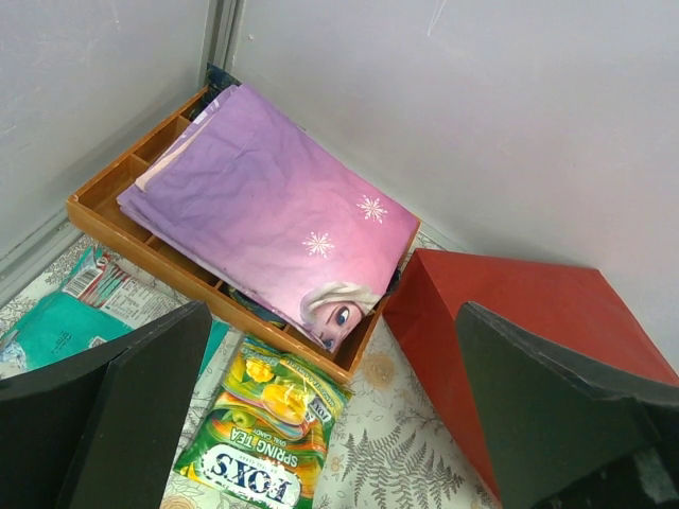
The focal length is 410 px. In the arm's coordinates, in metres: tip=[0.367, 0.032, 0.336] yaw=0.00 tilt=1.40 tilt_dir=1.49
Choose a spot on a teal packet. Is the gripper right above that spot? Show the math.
Teal packet: at (58, 323)
Spot straight below the gripper: (210, 422)
Gap right in the image ~ -0.148 m
Gap up in the image ~ 0.078 m
Image right, in the arm's axes = (cos(yaw), sin(yaw)) = (cos(0.00), sin(0.00)) = (1.000, 0.000)
Image up, in the arm's axes = (-sin(yaw), cos(yaw)) = (0.000, 1.000)
Move = gap right * image right + gap up * image up = -0.148 * (1.000, 0.000) + 0.078 * (0.000, 1.000) = (-0.148, 0.078) m
Target = tip + move = (0.367, 0.032) + (-0.148, 0.078) = (0.219, 0.110) m
Length of the move = sqrt((-0.148)**2 + 0.078**2) = 0.167 m
Lined up (within 0.02 m)? 0.167 >= 0.02, so no
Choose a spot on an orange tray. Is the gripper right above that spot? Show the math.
Orange tray: at (106, 211)
Spot straight below the gripper: (210, 422)
Gap right in the image ~ -0.140 m
Gap up in the image ~ 0.208 m
Image right, in the arm's axes = (cos(yaw), sin(yaw)) = (cos(0.00), sin(0.00)) = (1.000, 0.000)
Image up, in the arm's axes = (-sin(yaw), cos(yaw)) = (0.000, 1.000)
Move = gap right * image right + gap up * image up = -0.140 * (1.000, 0.000) + 0.208 * (0.000, 1.000) = (-0.140, 0.208) m
Target = tip + move = (0.367, 0.032) + (-0.140, 0.208) = (0.227, 0.240) m
Length of the move = sqrt((-0.140)**2 + 0.208**2) = 0.251 m
Lined up (within 0.02 m)? 0.251 >= 0.02, so no
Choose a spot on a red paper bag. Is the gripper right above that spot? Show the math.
Red paper bag: at (552, 302)
Spot straight below the gripper: (210, 422)
Gap right in the image ~ 0.363 m
Gap up in the image ~ 0.138 m
Image right, in the arm's axes = (cos(yaw), sin(yaw)) = (cos(0.00), sin(0.00)) = (1.000, 0.000)
Image up, in the arm's axes = (-sin(yaw), cos(yaw)) = (0.000, 1.000)
Move = gap right * image right + gap up * image up = 0.363 * (1.000, 0.000) + 0.138 * (0.000, 1.000) = (0.363, 0.138) m
Target = tip + move = (0.367, 0.032) + (0.363, 0.138) = (0.730, 0.170) m
Length of the move = sqrt(0.363**2 + 0.138**2) = 0.388 m
Lined up (within 0.02 m)? 0.388 >= 0.02, so no
